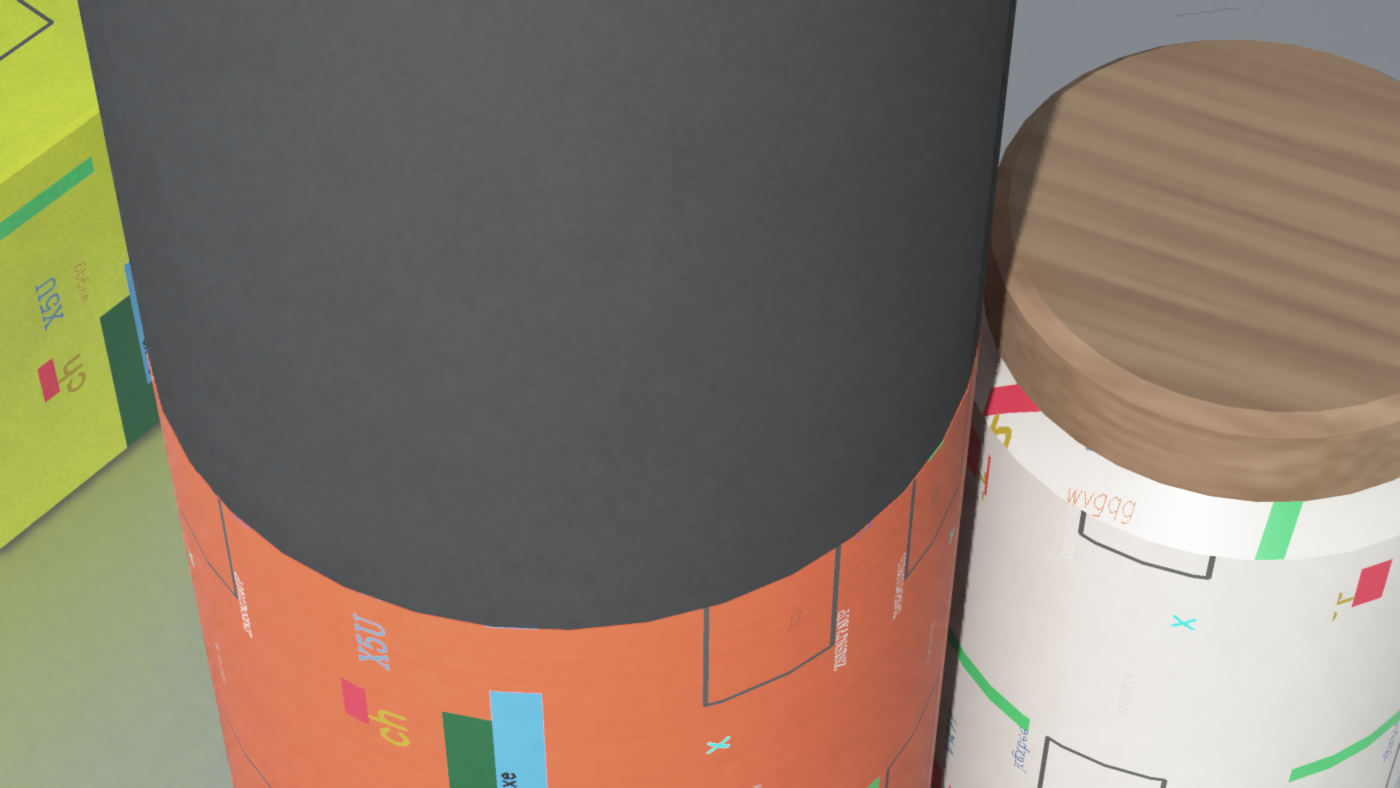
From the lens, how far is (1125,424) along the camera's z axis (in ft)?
1.13

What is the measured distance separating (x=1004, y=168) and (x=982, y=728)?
78mm

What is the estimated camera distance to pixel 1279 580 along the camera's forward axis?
35.3 cm

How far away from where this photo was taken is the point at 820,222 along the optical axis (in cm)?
27.7

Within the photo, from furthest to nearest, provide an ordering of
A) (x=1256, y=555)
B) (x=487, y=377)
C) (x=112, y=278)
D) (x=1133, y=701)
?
(x=112, y=278)
(x=1133, y=701)
(x=1256, y=555)
(x=487, y=377)

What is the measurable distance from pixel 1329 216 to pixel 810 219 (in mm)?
100

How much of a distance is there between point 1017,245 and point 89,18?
114 mm

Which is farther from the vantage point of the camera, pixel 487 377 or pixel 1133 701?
pixel 1133 701

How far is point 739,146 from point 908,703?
11.2 centimetres

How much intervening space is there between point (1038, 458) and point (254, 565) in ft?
0.29

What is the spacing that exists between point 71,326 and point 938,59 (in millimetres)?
248

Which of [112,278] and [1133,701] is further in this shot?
[112,278]

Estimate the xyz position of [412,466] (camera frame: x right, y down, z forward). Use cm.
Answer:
(-2.6, 0.7, 29.4)

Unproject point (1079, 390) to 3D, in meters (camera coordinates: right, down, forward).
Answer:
(0.041, 0.000, 0.346)

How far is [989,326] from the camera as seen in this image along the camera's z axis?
362mm

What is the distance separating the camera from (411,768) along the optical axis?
335 mm

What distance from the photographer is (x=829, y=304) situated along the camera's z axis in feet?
0.94

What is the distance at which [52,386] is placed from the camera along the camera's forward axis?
497 mm

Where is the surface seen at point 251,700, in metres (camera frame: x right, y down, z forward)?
(-0.049, 0.034, 0.350)

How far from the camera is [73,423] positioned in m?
0.51

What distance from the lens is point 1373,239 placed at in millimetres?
353

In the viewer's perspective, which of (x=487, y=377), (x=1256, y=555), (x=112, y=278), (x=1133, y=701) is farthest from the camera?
(x=112, y=278)
